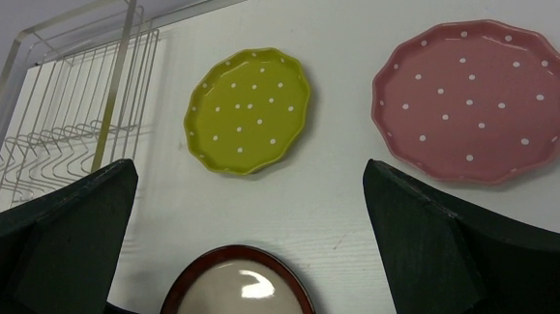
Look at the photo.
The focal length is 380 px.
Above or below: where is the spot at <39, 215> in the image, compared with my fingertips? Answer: The spot at <39, 215> appears below the fingertips in the image.
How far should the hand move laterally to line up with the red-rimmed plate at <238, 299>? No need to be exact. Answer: The left/right gap between the gripper fingers and the red-rimmed plate at <238, 299> measures 1 centimetre left.
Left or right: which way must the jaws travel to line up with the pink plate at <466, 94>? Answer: In the photo, the pink plate at <466, 94> is found to the right of the gripper.
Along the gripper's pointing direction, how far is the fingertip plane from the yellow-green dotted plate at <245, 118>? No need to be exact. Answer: Depth-wise, along the approach, the yellow-green dotted plate at <245, 118> lies in front of the fingers by 27 centimetres.
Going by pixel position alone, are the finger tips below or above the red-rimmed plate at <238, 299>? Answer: The finger tips appear above the red-rimmed plate at <238, 299> in the frame.
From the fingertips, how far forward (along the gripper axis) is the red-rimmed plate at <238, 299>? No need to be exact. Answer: Along where the gripper points, the separation between its tips and the red-rimmed plate at <238, 299> is 5 centimetres.
